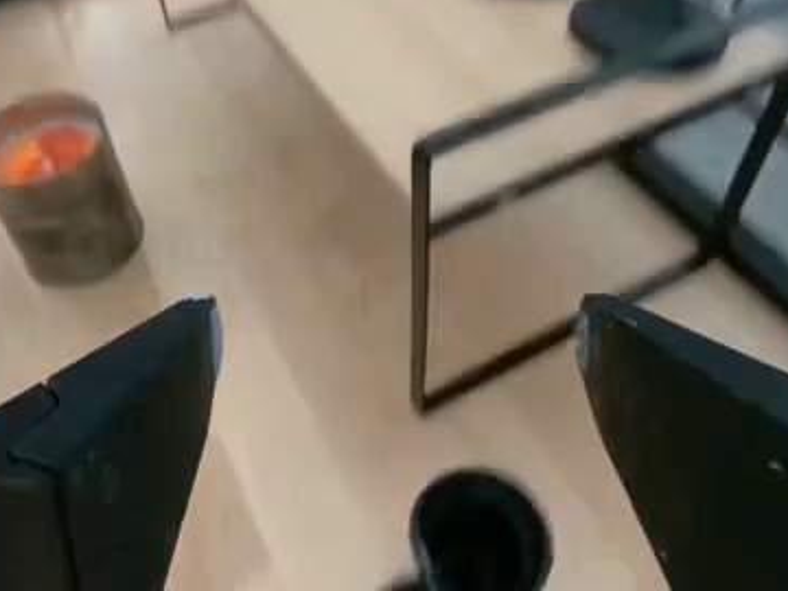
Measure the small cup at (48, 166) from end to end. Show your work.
True span ~ 11.4 cm
Opposite edges: (17, 104), (103, 276)
Span in the image = sqrt((103 - 17)**2 + (276 - 104)**2) = 192 px
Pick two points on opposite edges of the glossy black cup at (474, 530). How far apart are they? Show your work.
True span ~ 3.2 cm
Opposite edges: (410, 530), (548, 530)
Span in the image = 548 - 410 = 138 px
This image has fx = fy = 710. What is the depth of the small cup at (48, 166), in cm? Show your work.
Distance = focal length * true span / span in the image = 710 * 11.4 / 192 = 42.2 cm
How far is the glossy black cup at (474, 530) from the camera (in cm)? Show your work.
Distance = focal length * true span / span in the image = 710 * 3.2 / 138 = 16.5 cm
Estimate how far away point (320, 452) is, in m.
0.35
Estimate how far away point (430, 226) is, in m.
0.26
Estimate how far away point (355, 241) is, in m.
0.44
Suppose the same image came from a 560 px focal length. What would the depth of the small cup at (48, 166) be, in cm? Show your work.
Distance = focal length * true span / span in the image = 560 * 11.4 / 192 = 33.2 cm
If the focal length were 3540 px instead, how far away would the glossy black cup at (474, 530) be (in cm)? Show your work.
Distance = focal length * true span / span in the image = 3540 * 3.2 / 138 = 82.1 cm
